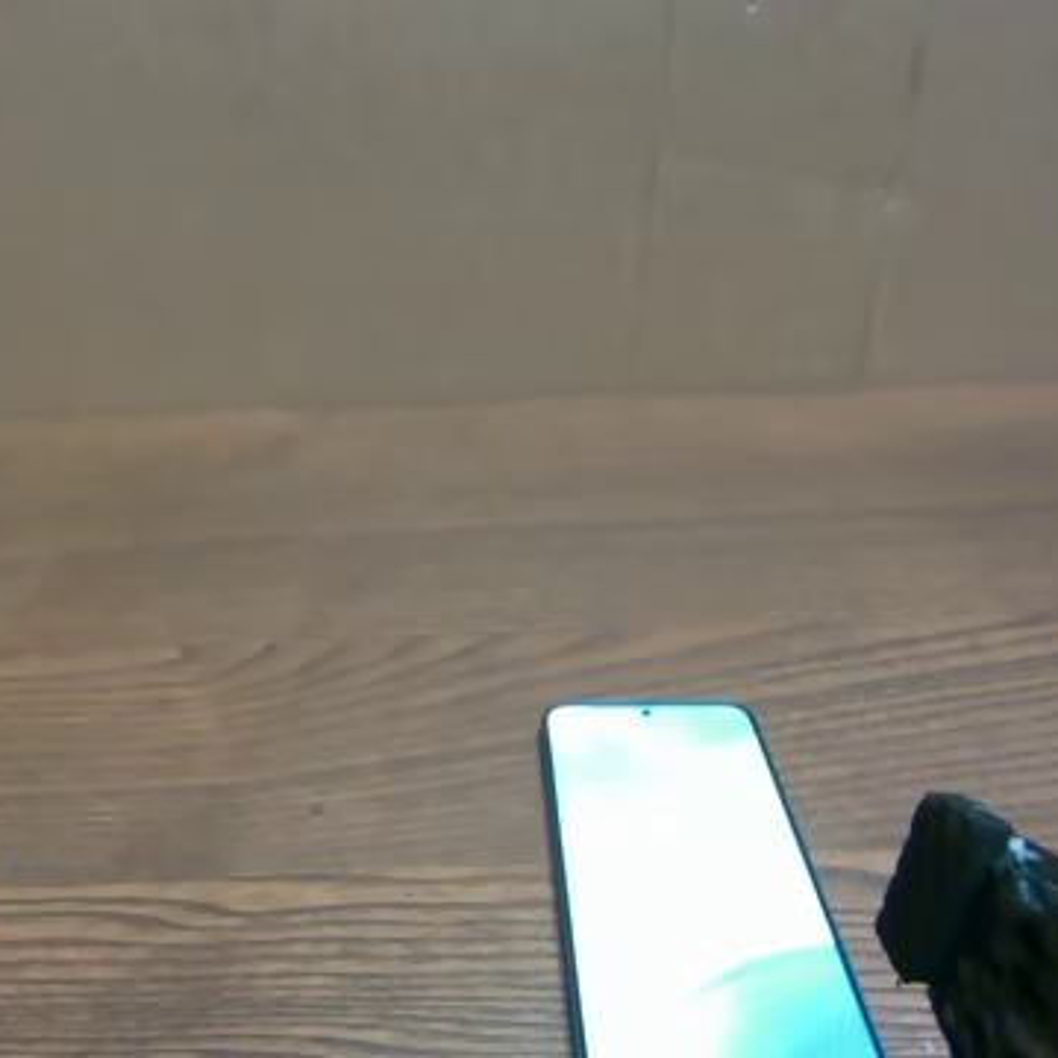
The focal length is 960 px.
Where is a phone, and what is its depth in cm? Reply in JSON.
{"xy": [703, 953], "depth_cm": 26.9}
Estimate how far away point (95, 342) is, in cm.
60.5
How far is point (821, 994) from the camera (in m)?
0.257
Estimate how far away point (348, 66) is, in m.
0.533
